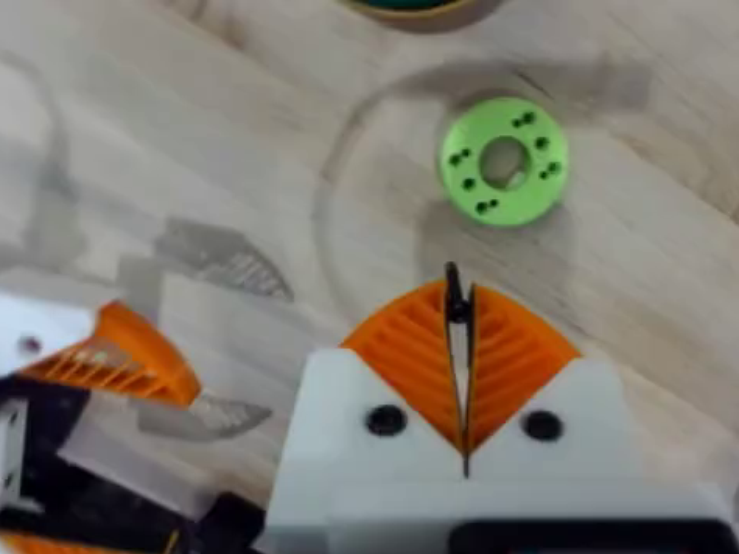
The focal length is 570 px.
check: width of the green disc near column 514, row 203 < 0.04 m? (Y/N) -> N
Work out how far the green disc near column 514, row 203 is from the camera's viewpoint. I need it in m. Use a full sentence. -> In camera coordinates, the green disc near column 514, row 203 has a depth of 0.399 m.
